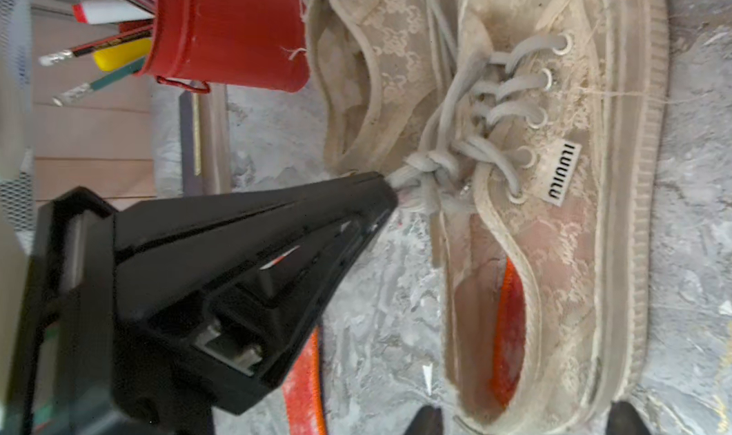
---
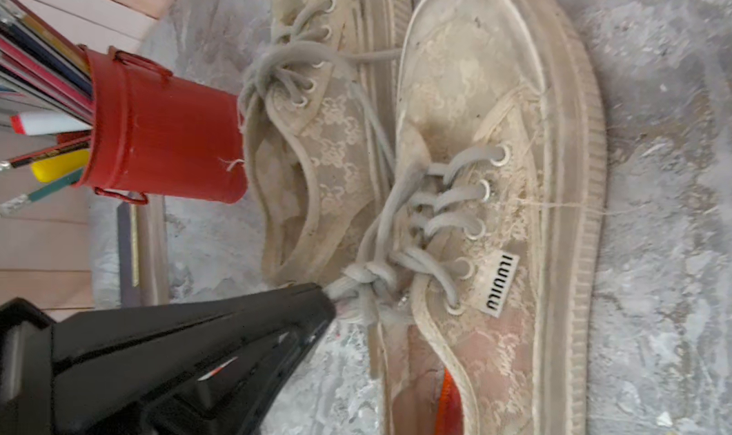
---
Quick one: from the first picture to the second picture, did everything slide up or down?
down
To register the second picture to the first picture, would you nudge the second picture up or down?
up
